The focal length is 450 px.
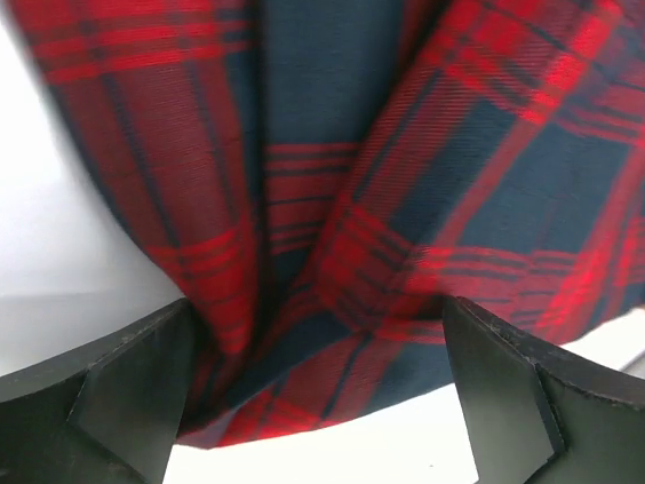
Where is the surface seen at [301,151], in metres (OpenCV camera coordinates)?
(-0.006, -0.025, 0.125)

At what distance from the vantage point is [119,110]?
0.10 metres

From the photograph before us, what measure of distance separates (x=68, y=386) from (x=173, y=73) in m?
0.07

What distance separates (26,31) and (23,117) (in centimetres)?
1.8

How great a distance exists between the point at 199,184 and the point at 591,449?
0.10 m

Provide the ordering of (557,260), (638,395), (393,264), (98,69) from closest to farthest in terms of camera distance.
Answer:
1. (638,395)
2. (98,69)
3. (393,264)
4. (557,260)

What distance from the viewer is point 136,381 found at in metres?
0.10

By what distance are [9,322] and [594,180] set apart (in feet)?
0.68

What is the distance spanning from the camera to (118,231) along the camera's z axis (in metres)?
0.12

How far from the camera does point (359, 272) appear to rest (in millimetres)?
133

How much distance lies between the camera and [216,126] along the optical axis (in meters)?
0.11

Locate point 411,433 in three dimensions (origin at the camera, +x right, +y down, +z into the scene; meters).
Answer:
(0.056, 0.121, 0.277)

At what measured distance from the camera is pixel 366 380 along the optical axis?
0.15 metres

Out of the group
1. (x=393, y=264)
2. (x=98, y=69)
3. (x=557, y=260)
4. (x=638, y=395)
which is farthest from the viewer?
(x=557, y=260)

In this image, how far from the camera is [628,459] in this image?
55 mm

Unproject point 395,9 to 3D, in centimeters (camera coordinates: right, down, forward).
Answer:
(1.9, -6.1, 11.8)

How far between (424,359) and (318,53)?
0.10m

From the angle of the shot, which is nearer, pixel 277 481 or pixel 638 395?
pixel 638 395

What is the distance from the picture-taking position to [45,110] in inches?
4.14

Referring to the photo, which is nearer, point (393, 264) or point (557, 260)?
point (393, 264)

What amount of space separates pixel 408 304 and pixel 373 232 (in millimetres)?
27

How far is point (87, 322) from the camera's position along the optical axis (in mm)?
129

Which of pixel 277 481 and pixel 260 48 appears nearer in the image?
pixel 260 48
